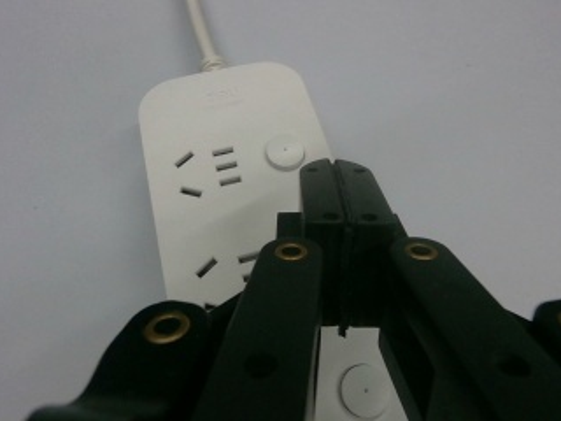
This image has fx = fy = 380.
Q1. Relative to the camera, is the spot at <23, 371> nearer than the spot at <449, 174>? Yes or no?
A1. yes

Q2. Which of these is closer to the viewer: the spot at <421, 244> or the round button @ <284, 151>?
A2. the spot at <421, 244>

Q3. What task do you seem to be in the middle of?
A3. I seem to be reaching toward a white power strip, perhaps to press one of its round buttons.

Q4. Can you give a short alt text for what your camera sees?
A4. A closed black gripper hovers over a white power strip with round buttons on a pale surface.

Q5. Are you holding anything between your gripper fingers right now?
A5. No, my fingers are closed together with nothing visible between them.

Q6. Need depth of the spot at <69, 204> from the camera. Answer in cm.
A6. ~17.0 cm

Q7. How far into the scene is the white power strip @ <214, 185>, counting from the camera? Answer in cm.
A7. ~13.6 cm

